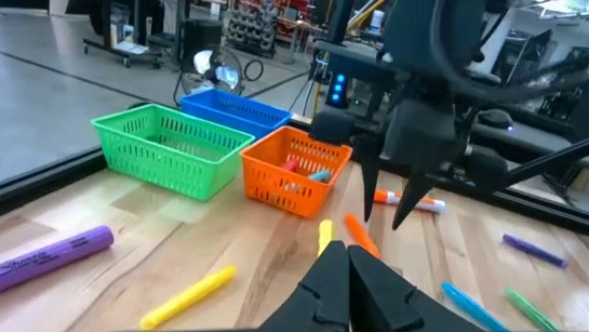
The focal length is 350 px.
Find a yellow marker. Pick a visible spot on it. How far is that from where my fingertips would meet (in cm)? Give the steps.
Where the fingertips would meet: pixel (351, 259), depth ≈ 11.0 cm
Yellow marker: pixel (215, 280), depth ≈ 28.5 cm
Forward = object depth - fingertip depth = 28.5 - 11.0 = 17.5 cm
Right of the fingertips ≈ -9.4 cm
Down from the fingertips ≈ 4.9 cm
Total distance = √(forward² + right² + down²) = √(17.5² + (-9.4)² + 4.9²) = 20.5 cm
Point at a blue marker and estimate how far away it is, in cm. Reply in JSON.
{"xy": [456, 295], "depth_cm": 34.9}
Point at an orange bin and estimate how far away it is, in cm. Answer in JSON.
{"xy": [283, 188], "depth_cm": 40.1}
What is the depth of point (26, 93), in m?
2.43
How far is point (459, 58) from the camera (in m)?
0.23
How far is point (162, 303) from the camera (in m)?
0.26
